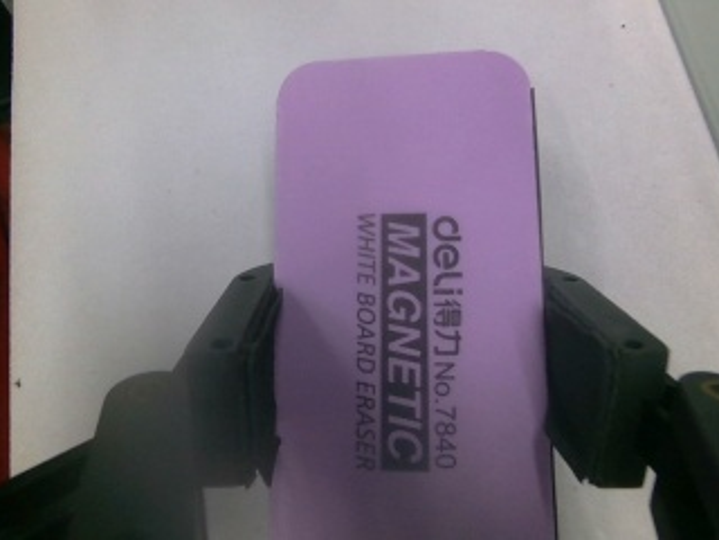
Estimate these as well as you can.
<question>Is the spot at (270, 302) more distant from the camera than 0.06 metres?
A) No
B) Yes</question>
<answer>B</answer>
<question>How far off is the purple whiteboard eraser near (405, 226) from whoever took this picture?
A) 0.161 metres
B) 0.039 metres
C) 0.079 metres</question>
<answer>C</answer>
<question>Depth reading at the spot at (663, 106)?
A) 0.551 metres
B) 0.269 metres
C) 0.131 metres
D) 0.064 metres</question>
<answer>C</answer>
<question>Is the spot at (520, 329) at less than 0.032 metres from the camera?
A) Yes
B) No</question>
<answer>B</answer>
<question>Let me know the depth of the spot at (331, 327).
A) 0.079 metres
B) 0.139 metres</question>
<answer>A</answer>
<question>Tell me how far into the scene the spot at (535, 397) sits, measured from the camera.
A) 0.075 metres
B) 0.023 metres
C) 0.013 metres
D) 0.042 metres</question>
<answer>A</answer>
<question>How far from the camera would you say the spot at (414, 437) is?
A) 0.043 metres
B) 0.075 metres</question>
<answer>B</answer>
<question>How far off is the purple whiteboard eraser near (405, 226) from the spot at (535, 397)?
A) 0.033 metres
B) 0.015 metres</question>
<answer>A</answer>
